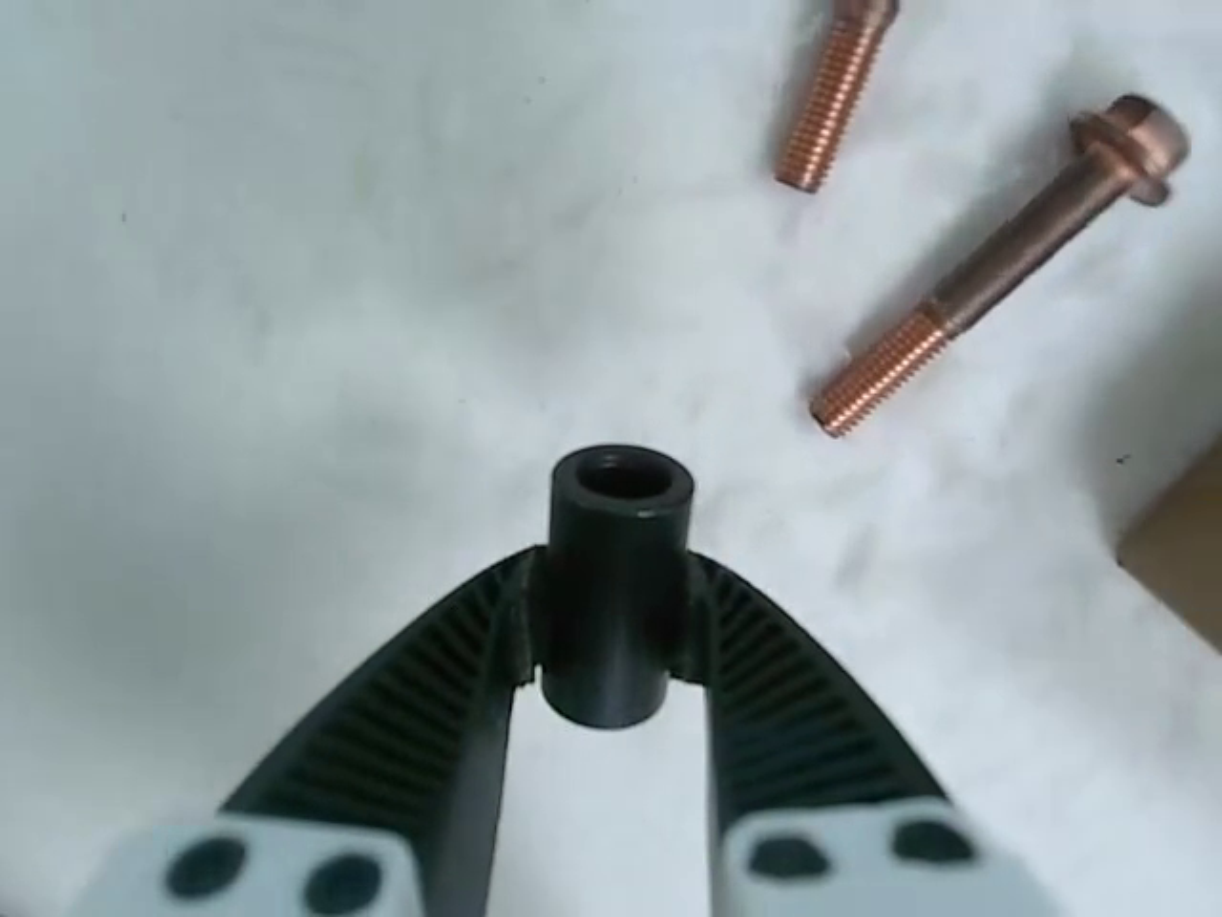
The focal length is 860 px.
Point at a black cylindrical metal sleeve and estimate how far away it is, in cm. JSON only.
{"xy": [613, 572], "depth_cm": 11.7}
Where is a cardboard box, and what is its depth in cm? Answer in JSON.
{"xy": [1173, 545], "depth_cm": 16.0}
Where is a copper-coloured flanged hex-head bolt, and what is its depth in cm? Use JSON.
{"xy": [837, 75], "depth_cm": 14.4}
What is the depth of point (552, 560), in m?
0.124
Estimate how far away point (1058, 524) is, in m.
0.178
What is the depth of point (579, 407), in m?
0.172
